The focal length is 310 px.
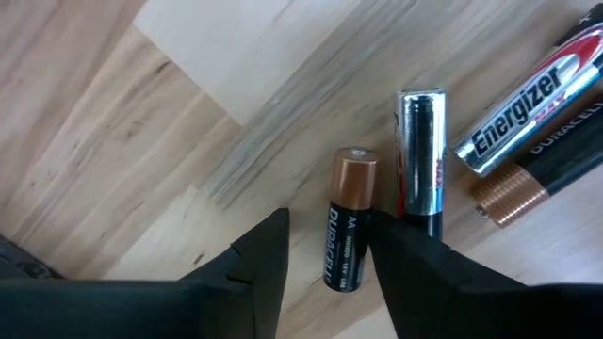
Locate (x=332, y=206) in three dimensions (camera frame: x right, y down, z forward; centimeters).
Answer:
(0.8, 1.0, 9.2)

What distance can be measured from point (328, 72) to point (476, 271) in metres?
0.057

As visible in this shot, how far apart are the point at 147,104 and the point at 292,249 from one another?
62 mm

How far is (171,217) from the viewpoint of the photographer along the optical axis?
0.100 meters

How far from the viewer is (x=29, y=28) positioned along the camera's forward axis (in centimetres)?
8.0

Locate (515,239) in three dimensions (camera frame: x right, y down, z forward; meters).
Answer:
(0.065, 0.020, 0.093)

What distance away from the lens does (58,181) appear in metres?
0.098

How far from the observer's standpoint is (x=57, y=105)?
0.289 feet

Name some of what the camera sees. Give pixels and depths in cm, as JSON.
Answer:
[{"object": "silver battery", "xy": [421, 141], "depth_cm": 7.9}, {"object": "copper-topped black battery", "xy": [344, 212], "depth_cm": 9.0}]

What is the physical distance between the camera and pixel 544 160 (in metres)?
0.081

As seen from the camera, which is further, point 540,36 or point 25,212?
point 25,212

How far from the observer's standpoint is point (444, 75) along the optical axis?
0.252 feet

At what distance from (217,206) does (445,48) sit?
78 millimetres

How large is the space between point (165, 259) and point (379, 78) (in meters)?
0.093

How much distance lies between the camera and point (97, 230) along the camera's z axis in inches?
4.14

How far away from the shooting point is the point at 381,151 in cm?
8.6

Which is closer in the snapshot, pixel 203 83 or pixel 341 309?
pixel 203 83

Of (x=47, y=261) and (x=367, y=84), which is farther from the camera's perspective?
(x=47, y=261)
